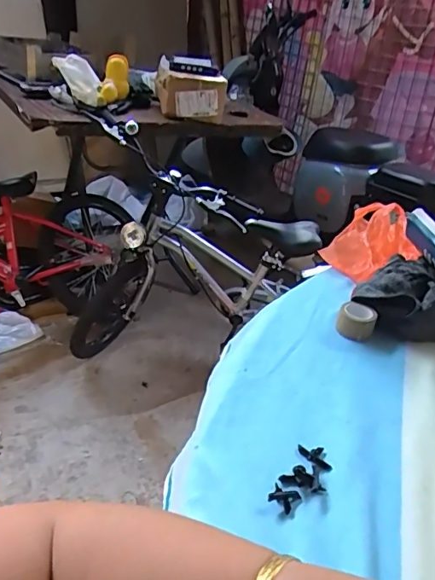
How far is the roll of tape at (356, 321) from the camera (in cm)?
52.1
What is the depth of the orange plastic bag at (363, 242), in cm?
66.3
